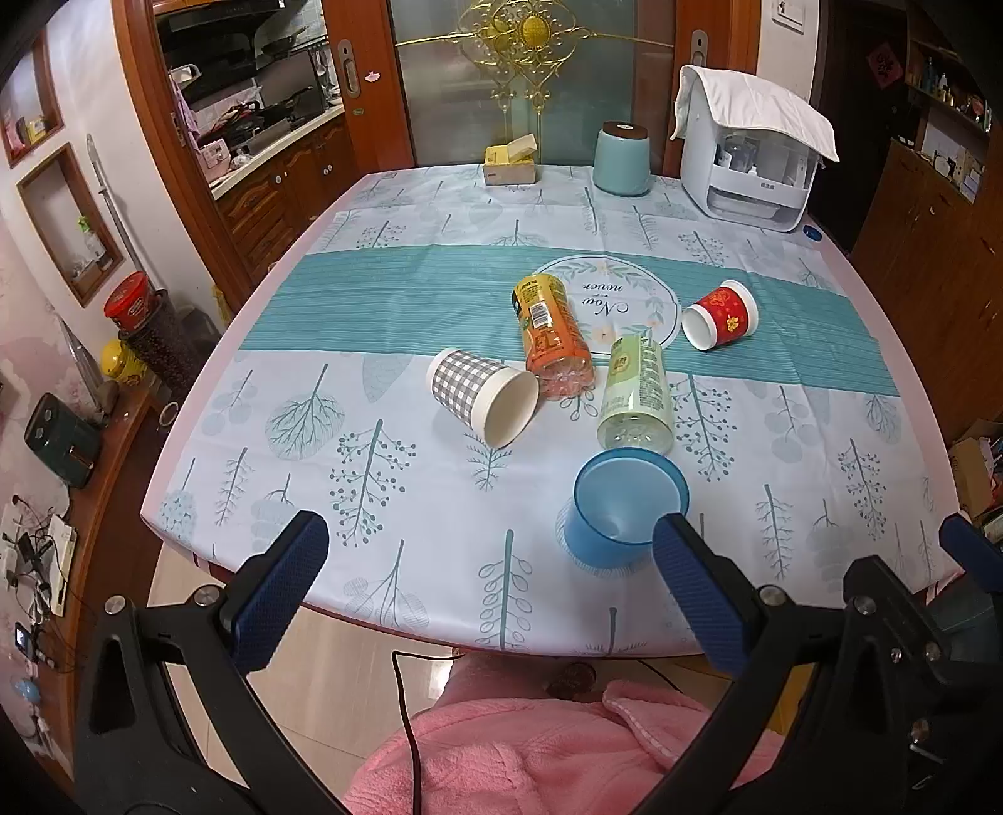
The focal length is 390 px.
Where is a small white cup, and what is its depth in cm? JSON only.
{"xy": [493, 397], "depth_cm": 30.8}
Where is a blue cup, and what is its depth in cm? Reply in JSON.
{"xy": [625, 488], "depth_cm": 22.5}
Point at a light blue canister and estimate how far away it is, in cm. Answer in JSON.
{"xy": [621, 171], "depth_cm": 62.2}
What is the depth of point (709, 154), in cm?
51.4
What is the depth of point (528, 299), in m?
0.399
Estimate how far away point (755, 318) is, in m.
0.375
